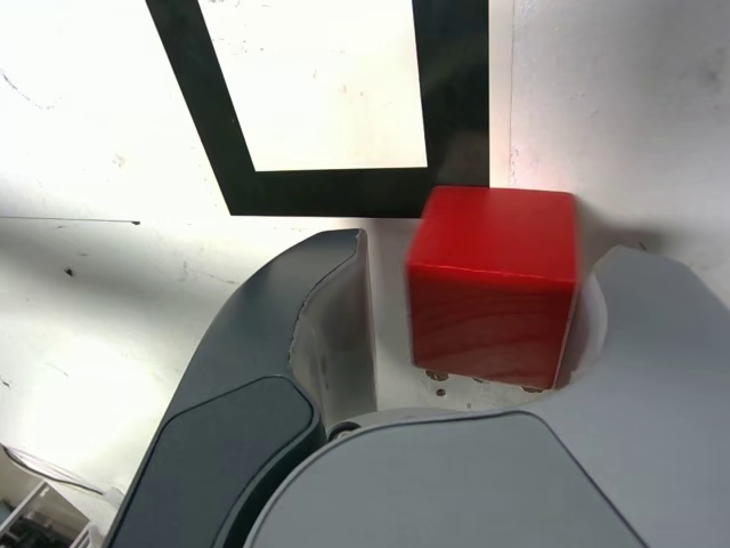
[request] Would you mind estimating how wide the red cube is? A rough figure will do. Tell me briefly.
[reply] Around 4 cm, I'd say.
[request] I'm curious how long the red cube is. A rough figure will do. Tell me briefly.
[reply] 5 cm, roughly.
